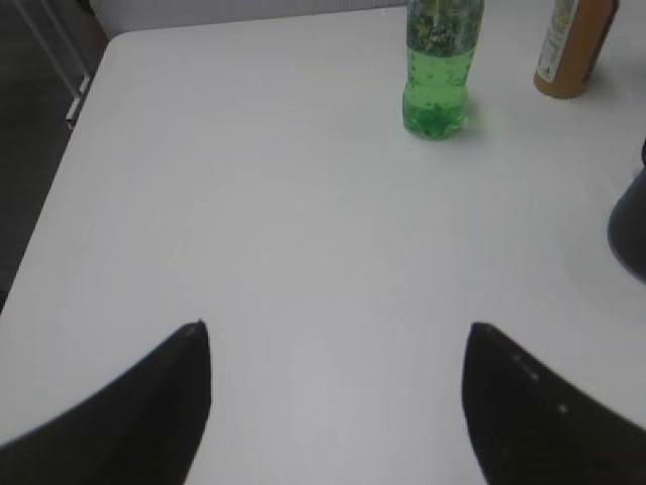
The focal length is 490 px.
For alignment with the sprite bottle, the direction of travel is right.
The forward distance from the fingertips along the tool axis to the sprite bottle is 29 cm.
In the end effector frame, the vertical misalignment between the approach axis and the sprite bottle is 8 cm up.
